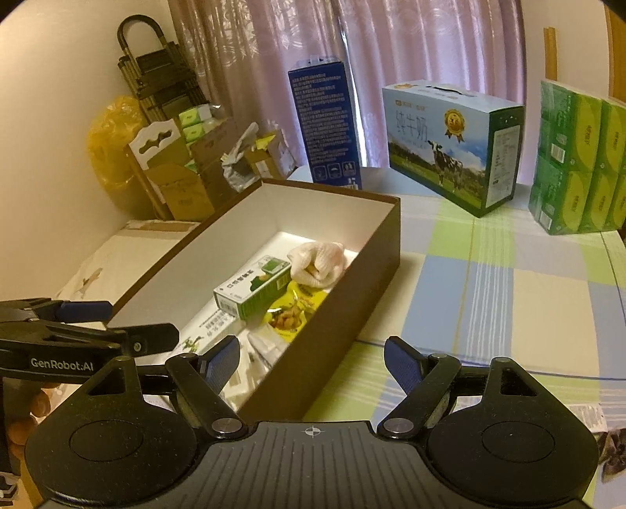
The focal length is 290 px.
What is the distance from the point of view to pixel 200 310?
39.9 cm

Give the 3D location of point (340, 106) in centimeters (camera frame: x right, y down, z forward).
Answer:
(4.6, -25.8, 41.0)

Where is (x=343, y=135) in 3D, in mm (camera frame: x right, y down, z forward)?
(53, -221, 444)

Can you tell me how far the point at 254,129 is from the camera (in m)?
1.196

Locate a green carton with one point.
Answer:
(254,292)

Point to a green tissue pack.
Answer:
[578, 157]

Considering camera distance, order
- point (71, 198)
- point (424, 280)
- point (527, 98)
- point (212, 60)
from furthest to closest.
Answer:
point (212, 60) → point (71, 198) → point (527, 98) → point (424, 280)

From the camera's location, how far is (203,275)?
40.3 centimetres

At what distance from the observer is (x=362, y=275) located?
0.299m

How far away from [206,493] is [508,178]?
22.49 inches

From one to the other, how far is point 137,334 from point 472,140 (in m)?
0.485

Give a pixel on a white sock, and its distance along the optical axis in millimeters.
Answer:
[319, 262], 394 millimeters

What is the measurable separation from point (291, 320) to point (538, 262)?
0.378 m

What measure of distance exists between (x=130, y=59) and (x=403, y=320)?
73.18 inches

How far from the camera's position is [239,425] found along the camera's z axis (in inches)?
2.26

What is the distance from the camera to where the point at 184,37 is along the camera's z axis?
4.243 ft

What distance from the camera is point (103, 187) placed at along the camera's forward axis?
1226 mm

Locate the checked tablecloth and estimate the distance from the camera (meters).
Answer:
(489, 293), 0.338 meters

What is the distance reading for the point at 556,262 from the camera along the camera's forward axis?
1.106 feet

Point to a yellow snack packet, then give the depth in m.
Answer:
(291, 313), 0.367 m

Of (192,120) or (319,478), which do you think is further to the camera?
(192,120)

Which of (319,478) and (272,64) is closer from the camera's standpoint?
(319,478)
